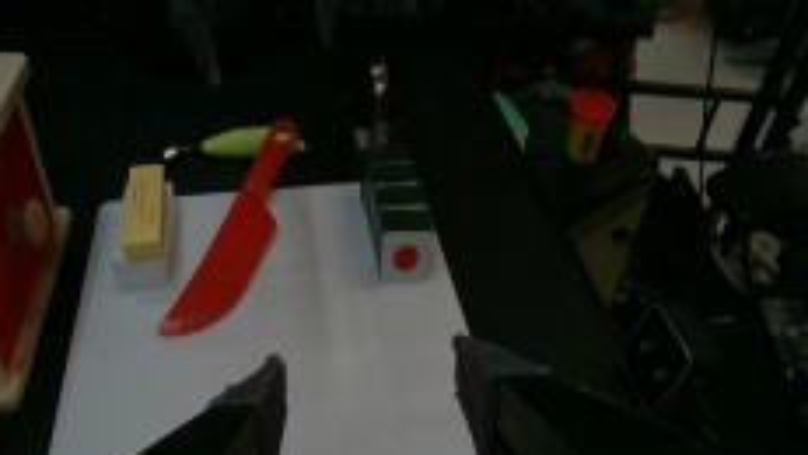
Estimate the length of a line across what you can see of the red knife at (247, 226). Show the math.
Real size ≈ 18.9 cm
Opposite edges: (186, 335), (296, 140)
Size in pixels = √((296 - 186)² + (335 - 140)²) = 224 px
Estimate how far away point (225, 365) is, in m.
0.363
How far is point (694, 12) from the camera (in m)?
2.563
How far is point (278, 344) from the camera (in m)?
0.375
